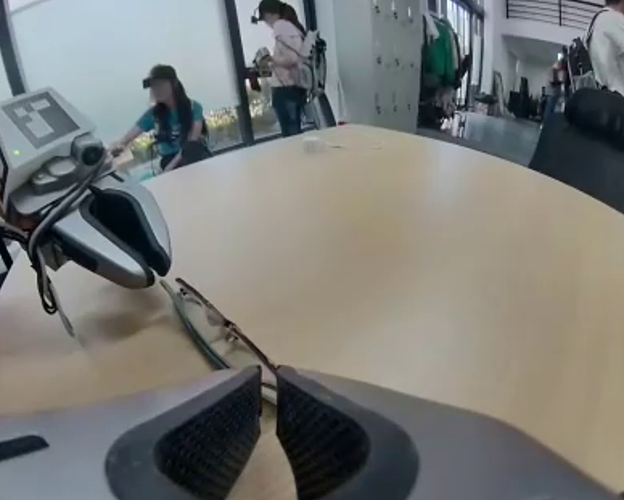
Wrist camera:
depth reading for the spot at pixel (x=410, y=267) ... 23.3 centimetres
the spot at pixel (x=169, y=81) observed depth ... 118.7 centimetres
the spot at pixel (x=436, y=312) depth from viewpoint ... 19.0 centimetres
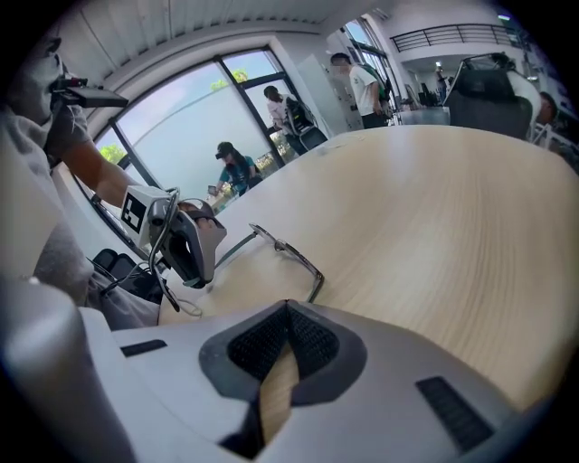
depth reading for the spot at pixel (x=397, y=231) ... 12.2 centimetres
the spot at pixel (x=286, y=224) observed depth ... 22.6 centimetres
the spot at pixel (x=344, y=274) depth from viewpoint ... 12.1 centimetres
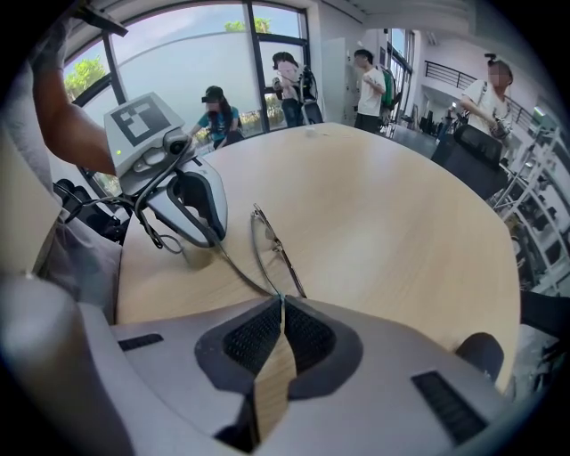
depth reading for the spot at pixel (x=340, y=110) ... 151.7 centimetres
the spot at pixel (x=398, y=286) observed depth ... 12.3 centimetres
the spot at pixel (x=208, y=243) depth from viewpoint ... 14.1 centimetres
